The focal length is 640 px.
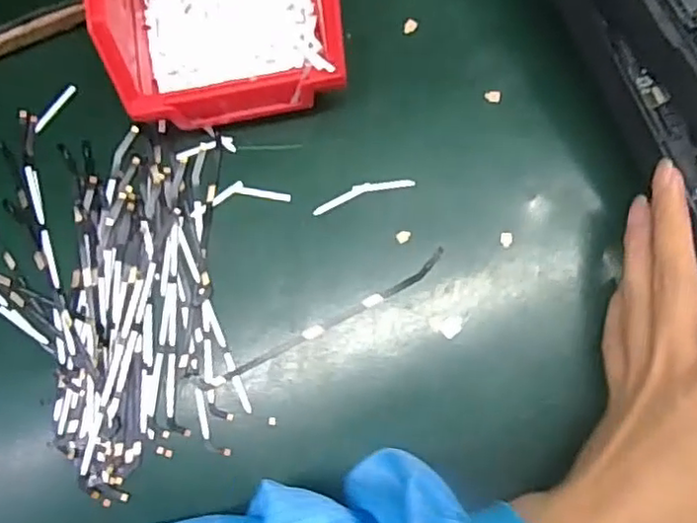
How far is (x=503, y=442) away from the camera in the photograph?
30.8cm

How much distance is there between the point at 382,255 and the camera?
327 mm

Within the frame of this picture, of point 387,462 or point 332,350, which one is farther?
point 332,350

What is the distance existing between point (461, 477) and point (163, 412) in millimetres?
153

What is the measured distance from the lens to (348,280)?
1.069 feet

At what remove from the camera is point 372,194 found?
33.2 centimetres

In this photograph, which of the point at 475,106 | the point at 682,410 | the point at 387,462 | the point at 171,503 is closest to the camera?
the point at 682,410

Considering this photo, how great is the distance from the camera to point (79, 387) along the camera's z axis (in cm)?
31.8

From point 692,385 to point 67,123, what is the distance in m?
0.322

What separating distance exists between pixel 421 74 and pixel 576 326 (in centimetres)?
15.2

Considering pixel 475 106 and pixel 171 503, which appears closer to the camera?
pixel 171 503

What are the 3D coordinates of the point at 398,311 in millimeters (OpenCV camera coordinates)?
(25, 26, 320)

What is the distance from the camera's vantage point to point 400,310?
0.320 meters

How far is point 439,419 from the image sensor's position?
311 mm

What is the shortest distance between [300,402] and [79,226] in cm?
14.7

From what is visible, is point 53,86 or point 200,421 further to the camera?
point 53,86

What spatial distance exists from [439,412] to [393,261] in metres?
0.079

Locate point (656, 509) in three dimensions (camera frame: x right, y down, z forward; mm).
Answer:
(112, 91, 229)

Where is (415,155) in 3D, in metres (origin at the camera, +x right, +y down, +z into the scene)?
(0.034, -0.054, 0.338)

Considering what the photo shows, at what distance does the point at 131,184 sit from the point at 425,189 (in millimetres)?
153

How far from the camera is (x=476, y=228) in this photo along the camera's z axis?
1.077ft

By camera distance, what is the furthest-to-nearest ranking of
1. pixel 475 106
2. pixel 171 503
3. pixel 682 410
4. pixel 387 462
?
1. pixel 475 106
2. pixel 171 503
3. pixel 387 462
4. pixel 682 410

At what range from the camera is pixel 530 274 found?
319 mm
